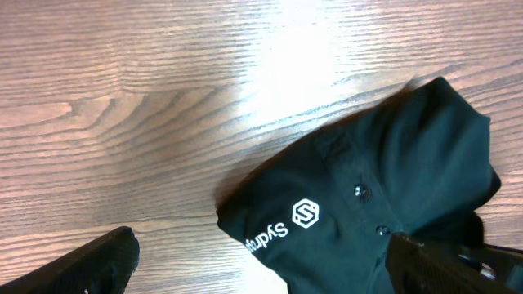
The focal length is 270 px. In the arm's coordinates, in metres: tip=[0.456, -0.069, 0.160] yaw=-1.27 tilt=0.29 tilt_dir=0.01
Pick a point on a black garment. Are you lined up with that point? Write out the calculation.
Black garment: at (387, 172)
Going straight down, the gripper lands at: (247, 151)
Gap right in the image ≈ 0.128 m
Gap up in the image ≈ -0.015 m
Image right, in the arm's axes = (cos(yaw), sin(yaw)) = (cos(-1.27), sin(-1.27)) = (0.296, -0.955)
Image up, in the arm's axes = (-sin(yaw), cos(yaw)) = (0.955, 0.296)
Move = gap right × image right + gap up × image up = 0.128 × (0.296, -0.955) + (-0.015) × (0.955, 0.296) = (0.024, -0.127) m
Target = tip + move = (0.456, -0.069) + (0.024, -0.127) = (0.480, -0.196) m
Length of the move = √(0.024² + (-0.127)²) = 0.129 m
Lined up (within 0.02 m)? 0.129 ≥ 0.02, so no
